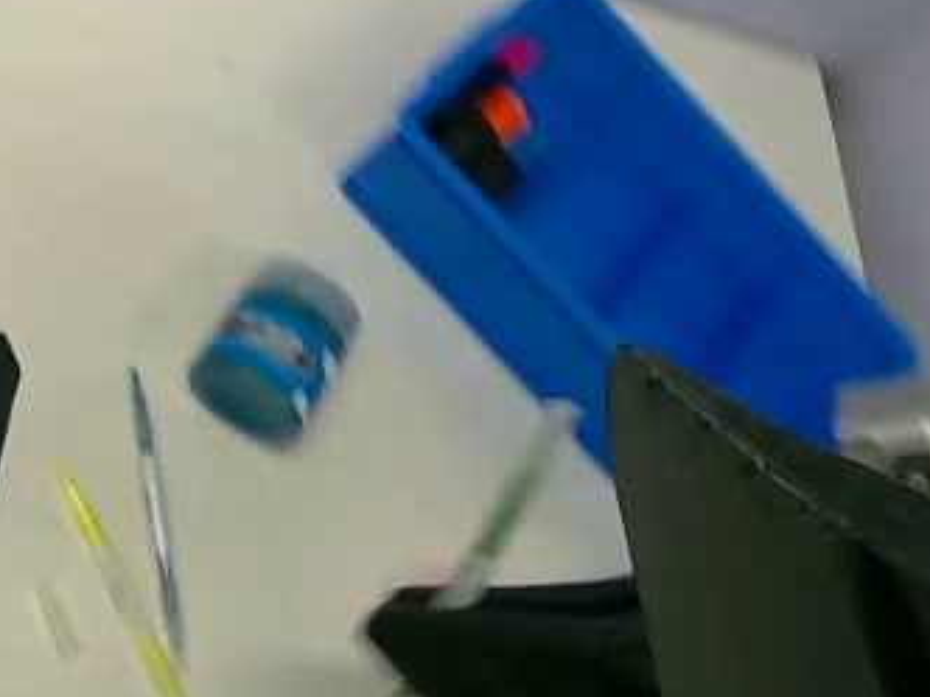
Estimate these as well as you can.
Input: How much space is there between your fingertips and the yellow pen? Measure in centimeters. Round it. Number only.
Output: 40
